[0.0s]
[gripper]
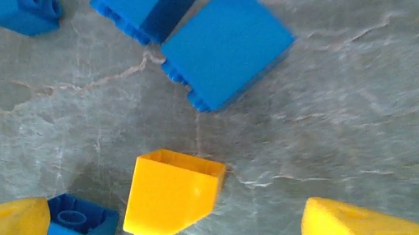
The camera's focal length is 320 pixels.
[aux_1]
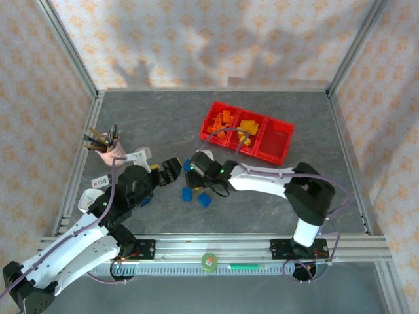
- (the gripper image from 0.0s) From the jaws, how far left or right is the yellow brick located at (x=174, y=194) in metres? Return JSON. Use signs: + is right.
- {"right_m": -0.001}
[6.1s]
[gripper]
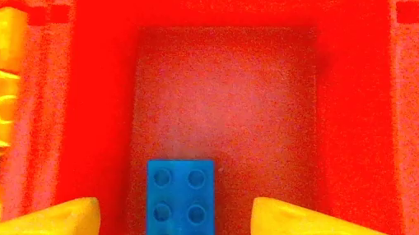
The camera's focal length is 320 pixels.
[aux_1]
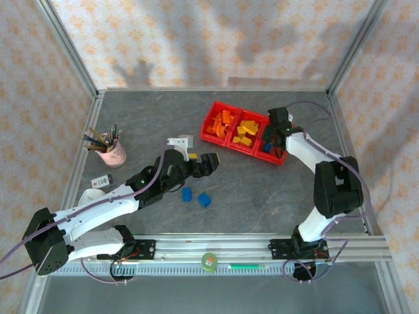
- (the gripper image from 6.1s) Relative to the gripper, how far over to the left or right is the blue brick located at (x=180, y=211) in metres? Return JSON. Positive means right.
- {"right_m": 0.002}
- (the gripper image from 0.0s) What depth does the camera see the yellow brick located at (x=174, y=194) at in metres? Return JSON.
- {"estimate_m": 0.118}
